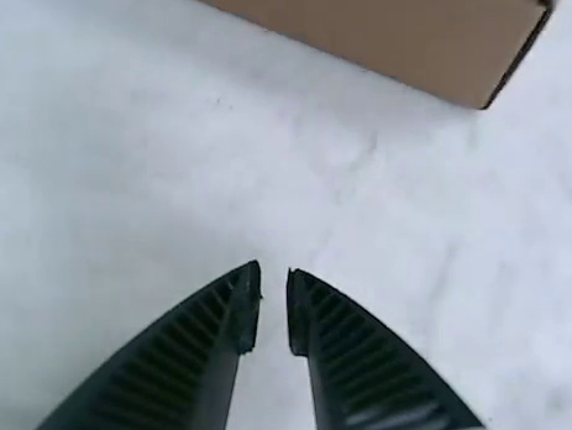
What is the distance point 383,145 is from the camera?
0.22m

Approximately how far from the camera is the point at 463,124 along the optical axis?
22.4cm

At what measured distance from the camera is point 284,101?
8.77 inches

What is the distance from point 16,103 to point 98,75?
0.03 meters

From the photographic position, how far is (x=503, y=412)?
0.586ft

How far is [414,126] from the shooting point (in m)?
0.22

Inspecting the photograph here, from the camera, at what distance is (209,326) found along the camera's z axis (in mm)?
117

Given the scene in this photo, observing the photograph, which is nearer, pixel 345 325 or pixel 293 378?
pixel 345 325

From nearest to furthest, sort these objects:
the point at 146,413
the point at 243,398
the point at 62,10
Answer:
the point at 146,413
the point at 243,398
the point at 62,10

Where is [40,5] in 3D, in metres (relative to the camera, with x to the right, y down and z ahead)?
(-0.104, -0.089, 0.236)

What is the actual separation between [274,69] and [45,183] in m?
0.10

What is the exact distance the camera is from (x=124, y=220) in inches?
7.70

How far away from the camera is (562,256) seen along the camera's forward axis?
20.2 cm

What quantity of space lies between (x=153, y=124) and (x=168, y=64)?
1.16 inches

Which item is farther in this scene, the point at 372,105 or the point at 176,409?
the point at 372,105

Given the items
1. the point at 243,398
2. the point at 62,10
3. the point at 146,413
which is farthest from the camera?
the point at 62,10

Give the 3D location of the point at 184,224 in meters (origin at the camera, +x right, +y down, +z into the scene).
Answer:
(-0.036, 0.003, 0.197)

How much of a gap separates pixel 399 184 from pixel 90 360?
12.3 centimetres

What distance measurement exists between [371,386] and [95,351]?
4.25 inches

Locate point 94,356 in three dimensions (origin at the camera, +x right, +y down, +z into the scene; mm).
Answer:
(-59, 44, 174)

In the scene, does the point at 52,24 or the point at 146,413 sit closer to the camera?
the point at 146,413

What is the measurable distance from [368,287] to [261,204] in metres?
0.05

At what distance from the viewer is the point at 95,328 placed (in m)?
0.18
